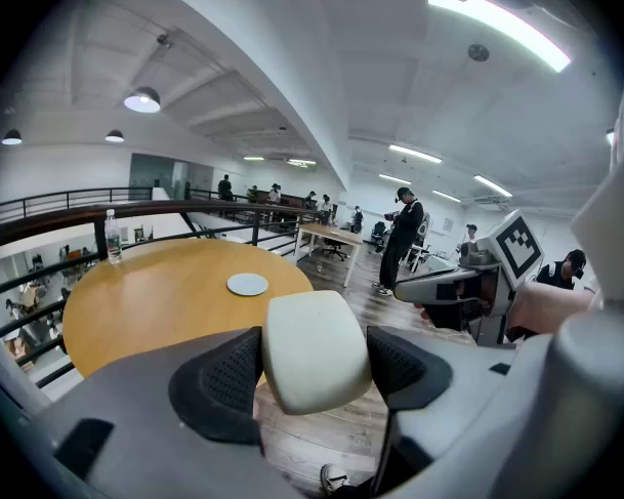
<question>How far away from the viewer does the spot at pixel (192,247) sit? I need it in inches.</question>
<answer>About 30.0 inches.</answer>
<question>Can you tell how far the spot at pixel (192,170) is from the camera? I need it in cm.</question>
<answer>It's roughly 528.2 centimeters from the lens.</answer>
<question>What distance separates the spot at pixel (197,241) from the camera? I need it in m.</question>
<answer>Its depth is about 0.868 meters.</answer>
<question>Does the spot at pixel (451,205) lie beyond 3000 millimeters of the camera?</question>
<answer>Yes</answer>
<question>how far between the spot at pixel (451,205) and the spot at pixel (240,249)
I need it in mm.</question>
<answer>8862 millimeters</answer>
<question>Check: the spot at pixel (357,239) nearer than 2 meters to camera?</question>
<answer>No</answer>
